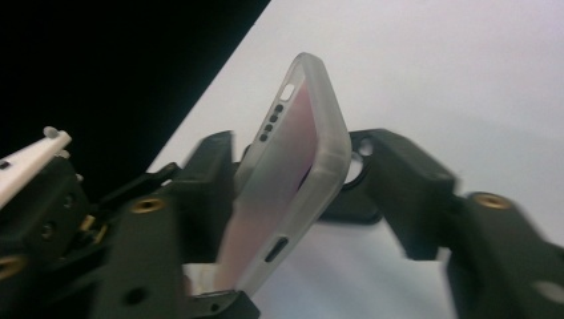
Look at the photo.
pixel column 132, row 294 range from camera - 51 mm
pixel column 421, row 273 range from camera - 174 mm
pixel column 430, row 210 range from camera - 75 mm
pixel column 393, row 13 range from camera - 298 mm
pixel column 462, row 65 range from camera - 223 mm
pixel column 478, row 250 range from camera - 60 mm
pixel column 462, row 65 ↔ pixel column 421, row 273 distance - 160 mm
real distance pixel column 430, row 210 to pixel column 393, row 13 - 287 mm
